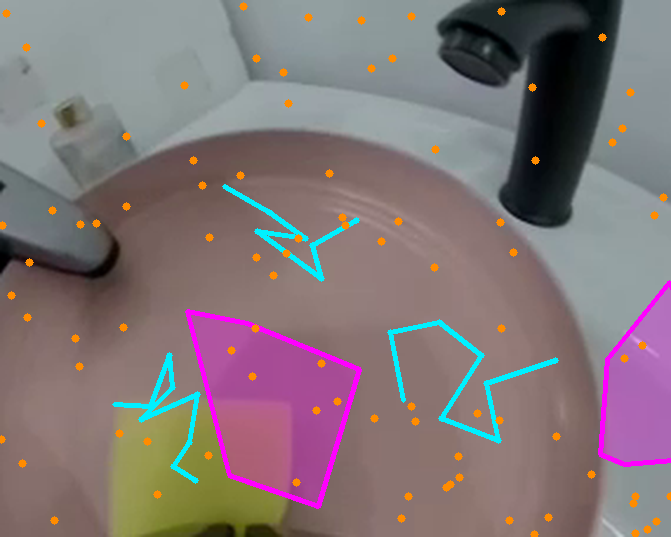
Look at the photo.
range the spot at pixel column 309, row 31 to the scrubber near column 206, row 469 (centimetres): 41.6
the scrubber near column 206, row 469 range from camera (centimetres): 10.5
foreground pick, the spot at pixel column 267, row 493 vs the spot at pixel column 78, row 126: spot at pixel column 267, row 493
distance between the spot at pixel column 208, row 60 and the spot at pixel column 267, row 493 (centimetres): 45.7
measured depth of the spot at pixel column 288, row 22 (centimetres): 37.1
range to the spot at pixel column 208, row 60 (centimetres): 39.5
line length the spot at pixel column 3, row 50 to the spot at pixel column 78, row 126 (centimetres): 13.9
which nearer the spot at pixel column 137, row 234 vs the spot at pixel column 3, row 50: spot at pixel column 137, row 234
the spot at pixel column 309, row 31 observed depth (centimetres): 36.6
